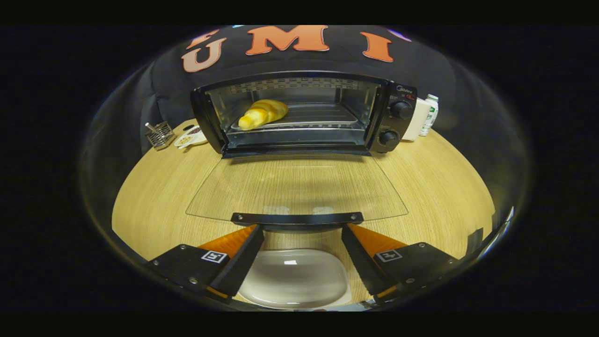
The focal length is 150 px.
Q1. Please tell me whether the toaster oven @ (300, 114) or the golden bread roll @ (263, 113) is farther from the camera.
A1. the toaster oven

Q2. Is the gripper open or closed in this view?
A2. The gripper is open.

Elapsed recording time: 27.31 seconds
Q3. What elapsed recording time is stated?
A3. The stated elapsed recording time is 27.31 seconds.

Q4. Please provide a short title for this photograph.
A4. Robot gripper facing an open countertop oven

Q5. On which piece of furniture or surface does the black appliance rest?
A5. On a light wood-grain tabletop

